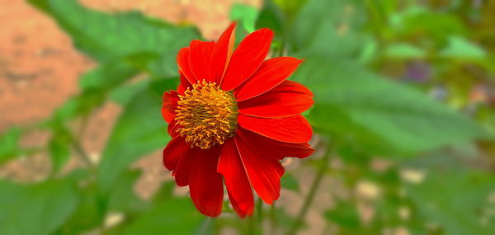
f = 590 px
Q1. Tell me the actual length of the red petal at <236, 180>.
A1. Roughly 2.8 cm.

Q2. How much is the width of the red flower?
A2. Roughly 6.8 cm.

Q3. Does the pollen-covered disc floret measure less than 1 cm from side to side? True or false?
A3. False.

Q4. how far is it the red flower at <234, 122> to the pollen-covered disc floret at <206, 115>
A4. Roughly 1.2 cm.

